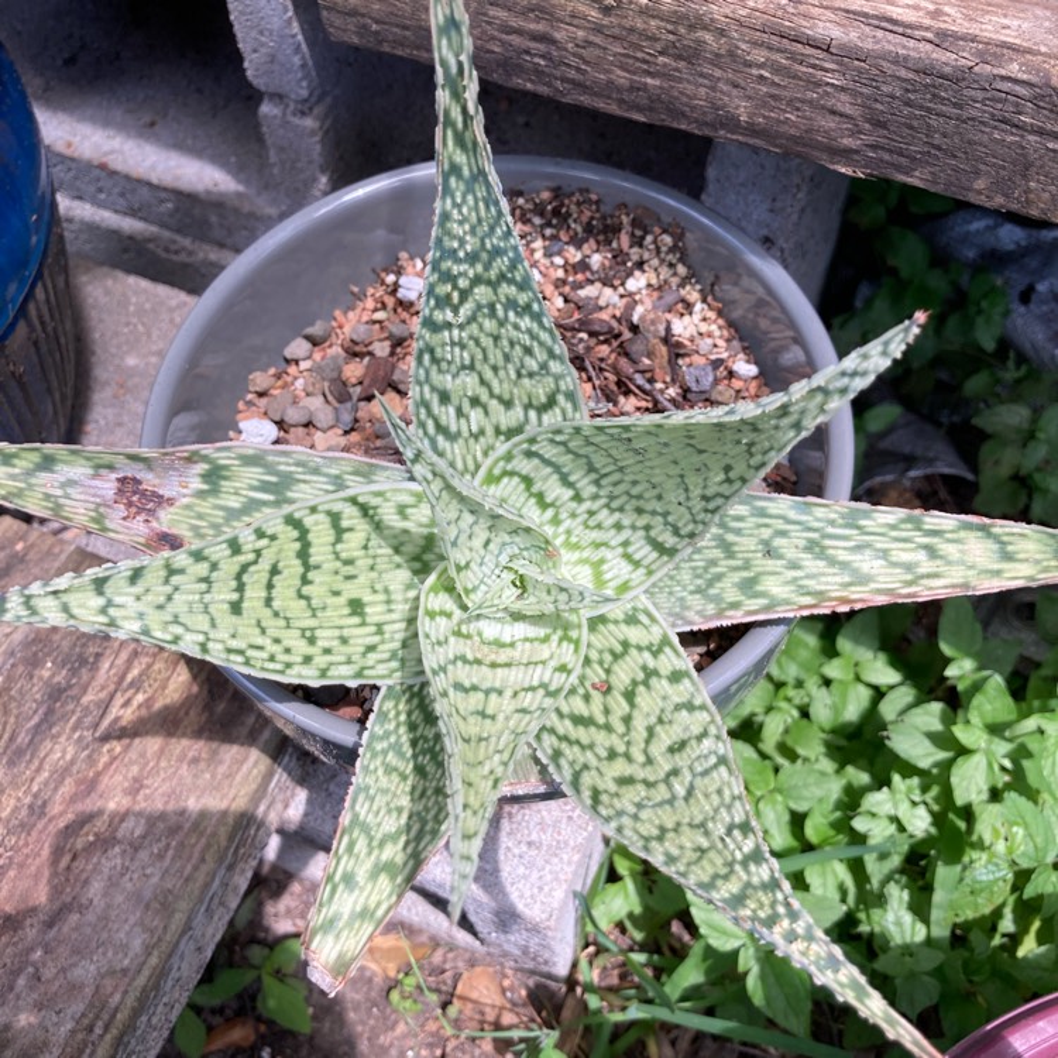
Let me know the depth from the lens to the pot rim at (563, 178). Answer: 691 mm
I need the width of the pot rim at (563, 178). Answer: 240 mm
